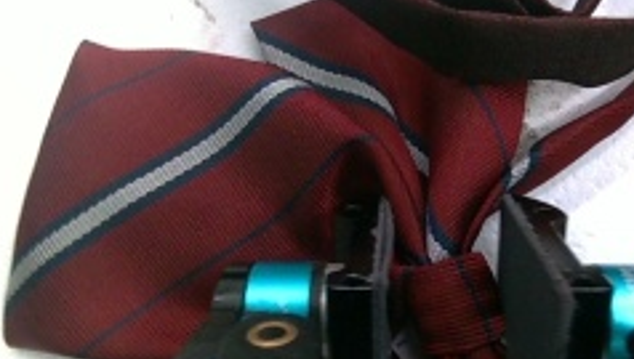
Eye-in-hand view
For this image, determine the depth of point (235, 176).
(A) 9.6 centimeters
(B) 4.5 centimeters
A
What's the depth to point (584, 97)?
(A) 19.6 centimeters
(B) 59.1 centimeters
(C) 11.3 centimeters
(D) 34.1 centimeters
C
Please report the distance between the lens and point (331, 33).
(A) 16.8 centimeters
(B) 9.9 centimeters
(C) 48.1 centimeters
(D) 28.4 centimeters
B
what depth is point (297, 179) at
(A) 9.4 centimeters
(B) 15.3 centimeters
A
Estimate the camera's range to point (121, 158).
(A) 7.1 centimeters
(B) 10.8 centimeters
B
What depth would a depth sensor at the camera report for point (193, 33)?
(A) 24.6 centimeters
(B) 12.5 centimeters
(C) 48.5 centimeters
B
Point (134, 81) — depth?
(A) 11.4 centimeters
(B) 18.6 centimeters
A
